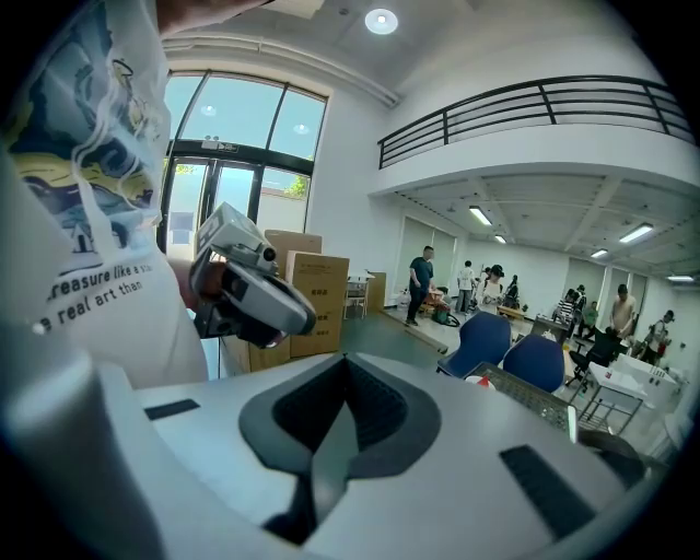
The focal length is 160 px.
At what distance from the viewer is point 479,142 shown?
4.451 feet

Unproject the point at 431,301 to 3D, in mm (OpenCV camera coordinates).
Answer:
(2186, 747, 4157)

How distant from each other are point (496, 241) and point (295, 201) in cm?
624.3

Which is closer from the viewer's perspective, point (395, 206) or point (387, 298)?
point (395, 206)

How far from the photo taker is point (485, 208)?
2948 mm

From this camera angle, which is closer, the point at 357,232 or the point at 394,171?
the point at 394,171

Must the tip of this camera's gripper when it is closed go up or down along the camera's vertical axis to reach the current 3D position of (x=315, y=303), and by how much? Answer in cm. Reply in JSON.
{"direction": "down", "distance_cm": 24.2}

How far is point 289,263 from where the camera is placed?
5.266 feet

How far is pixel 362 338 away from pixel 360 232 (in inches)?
82.48

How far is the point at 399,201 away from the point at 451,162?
1.996m

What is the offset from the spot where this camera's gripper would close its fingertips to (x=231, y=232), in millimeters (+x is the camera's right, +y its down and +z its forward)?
(-117, -96, 42)

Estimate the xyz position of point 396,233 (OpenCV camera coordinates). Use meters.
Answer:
(1.125, -0.969, 3.875)

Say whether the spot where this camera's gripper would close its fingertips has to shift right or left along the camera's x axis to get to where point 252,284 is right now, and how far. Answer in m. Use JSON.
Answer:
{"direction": "left", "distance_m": 0.078}

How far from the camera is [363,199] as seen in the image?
127.16 inches

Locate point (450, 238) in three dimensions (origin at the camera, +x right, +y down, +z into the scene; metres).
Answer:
(3.421, -1.181, 5.114)

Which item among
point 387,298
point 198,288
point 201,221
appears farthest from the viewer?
point 387,298

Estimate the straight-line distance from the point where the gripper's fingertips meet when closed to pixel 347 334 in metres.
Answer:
2.338

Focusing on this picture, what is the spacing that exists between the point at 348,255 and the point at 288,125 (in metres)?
2.820

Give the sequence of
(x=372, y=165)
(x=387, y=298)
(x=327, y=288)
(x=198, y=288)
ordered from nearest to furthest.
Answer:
(x=198, y=288)
(x=327, y=288)
(x=372, y=165)
(x=387, y=298)

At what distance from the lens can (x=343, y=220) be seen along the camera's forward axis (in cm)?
312.5

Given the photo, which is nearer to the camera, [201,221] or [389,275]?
[201,221]

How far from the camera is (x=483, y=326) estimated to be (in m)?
1.106

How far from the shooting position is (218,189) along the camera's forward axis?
2178mm

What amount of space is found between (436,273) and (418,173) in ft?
12.368

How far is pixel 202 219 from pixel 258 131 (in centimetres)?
181.1

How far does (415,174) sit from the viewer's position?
2254 mm

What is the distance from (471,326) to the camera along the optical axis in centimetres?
118.1
